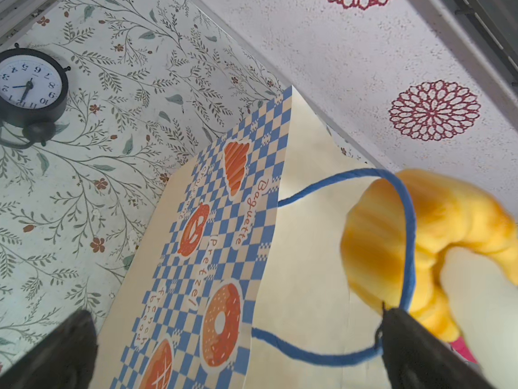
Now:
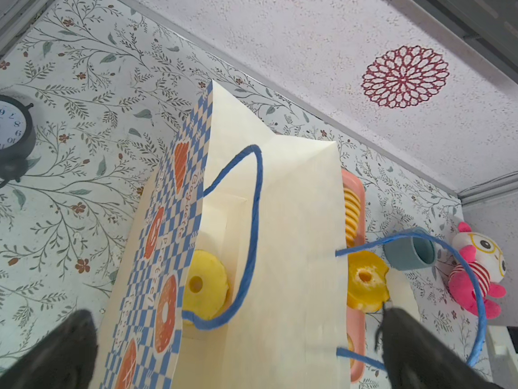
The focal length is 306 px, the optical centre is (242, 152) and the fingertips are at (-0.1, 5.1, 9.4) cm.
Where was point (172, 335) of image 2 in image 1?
[234, 351]
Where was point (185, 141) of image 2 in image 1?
[243, 142]
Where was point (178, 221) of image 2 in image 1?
[235, 225]
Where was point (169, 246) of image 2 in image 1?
[221, 250]
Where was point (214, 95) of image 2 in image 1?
[293, 102]
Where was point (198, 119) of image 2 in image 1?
[266, 123]
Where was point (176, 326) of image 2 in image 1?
[241, 343]
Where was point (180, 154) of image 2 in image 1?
[234, 154]
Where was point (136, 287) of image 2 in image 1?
[167, 283]
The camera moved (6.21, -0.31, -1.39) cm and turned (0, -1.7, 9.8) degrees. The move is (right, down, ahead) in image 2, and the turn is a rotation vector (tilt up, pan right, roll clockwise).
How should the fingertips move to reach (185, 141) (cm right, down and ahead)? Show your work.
Match in image 1: (243, 142)
Lens distortion: small
Without the rotation = (243, 142) rotated by (0, 1.7, -9.8) degrees = (250, 141)
Parallax in x = 250 - 185 = 65 px
Pixels from centre = 250 - 242 = 8 px
Depth = (focal length · move right - pixels from centre · move ahead) / parallax = (306 · 6.21 - 8 · (-1.39)) / 65 = (1900.26 - (-11.12)) / 65 = 1911.38 / 65 = 29.4 cm
Right of the camera = (x - centre x) · depth / focal length = (185 - 242) · 29.4 / 306 = -5.5 cm
Down from the camera = (y - centre y) · depth / focal length = (141 - 152) · 29.4 / 306 = -1.1 cm
Offset = (right, down, depth) - fingertips = (-5.5, -1.1, 29.4) - (-0.1, 5.1, 9.4) = (-5.4, -6.2, 20.0) cm
Between the fingers? no
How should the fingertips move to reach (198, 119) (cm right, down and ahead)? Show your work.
Match in image 1: (266, 123)
Lens distortion: small
Without the rotation = (266, 123) rotated by (0, 1.7, -9.8) degrees = (270, 118)
Parallax in x = 270 - 198 = 72 px
Pixels from centre = 270 - 242 = 28 px
Depth = (focal length · move right - pixels from centre · move ahead) / parallax = (306 · 6.21 - 28 · (-1.39)) / 72 = (1900.26 - (-38.92)) / 72 = 1939.18 / 72 = 26.9 cm
Right of the camera ≈ -3.8 cm
Down from the camera ≈ -2.7 cm
Offset = (right, down, depth) - fingertips = (-3.8, -2.7, 26.9) - (-0.1, 5.1, 9.4) = (-3.7, -7.8, 17.5) cm
Between the fingers? no
